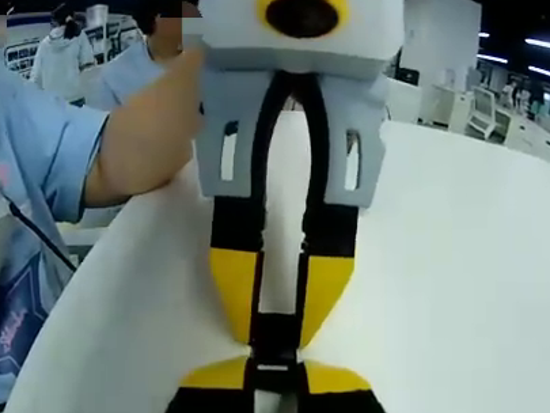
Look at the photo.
- Please tell me whether the spot at pixel [408, 192] or the spot at pixel [412, 343] is farther from the camera.
(1) the spot at pixel [412, 343]
(2) the spot at pixel [408, 192]
- (2) the spot at pixel [408, 192]
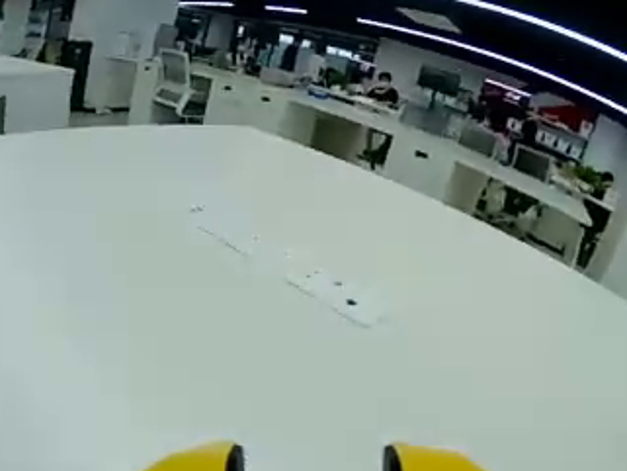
- Please tell me whether the spot at pixel [420, 395] or the spot at pixel [202, 42] is farther from the camera.
(1) the spot at pixel [420, 395]
(2) the spot at pixel [202, 42]
- (2) the spot at pixel [202, 42]
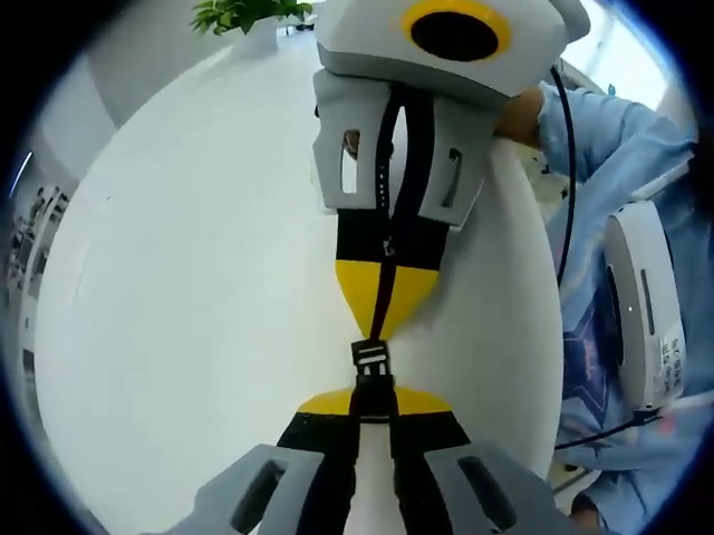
- Please tell me whether the spot at pixel [489, 129] or the spot at pixel [214, 387] is farther from the camera.
(1) the spot at pixel [489, 129]
(2) the spot at pixel [214, 387]
- (2) the spot at pixel [214, 387]
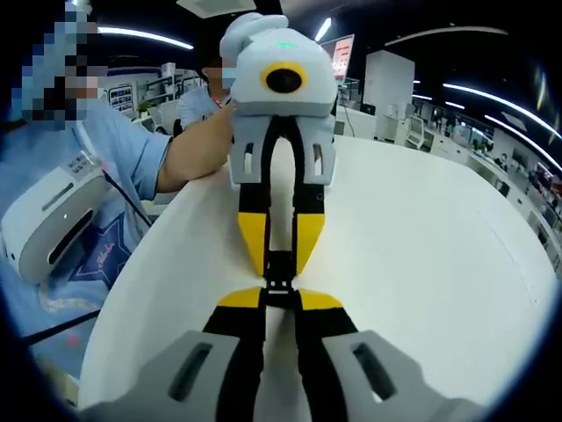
- Please tell me whether the spot at pixel [431, 256] or the spot at pixel [171, 157] is farther from the camera.
(1) the spot at pixel [431, 256]
(2) the spot at pixel [171, 157]
- (2) the spot at pixel [171, 157]
